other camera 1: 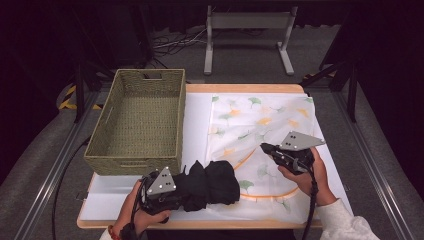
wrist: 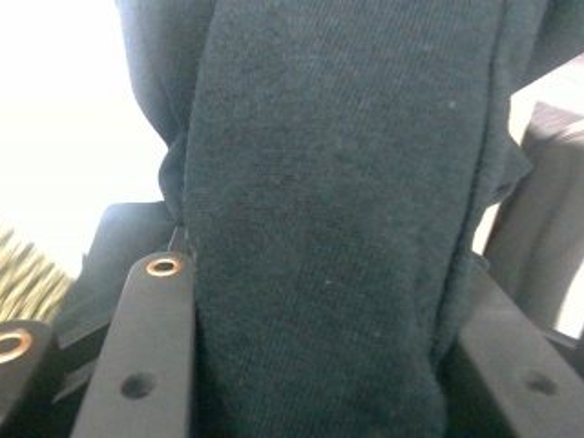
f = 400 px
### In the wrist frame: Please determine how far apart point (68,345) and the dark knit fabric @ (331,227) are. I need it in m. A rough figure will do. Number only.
0.05

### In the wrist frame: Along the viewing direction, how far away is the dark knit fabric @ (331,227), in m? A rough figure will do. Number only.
0.06

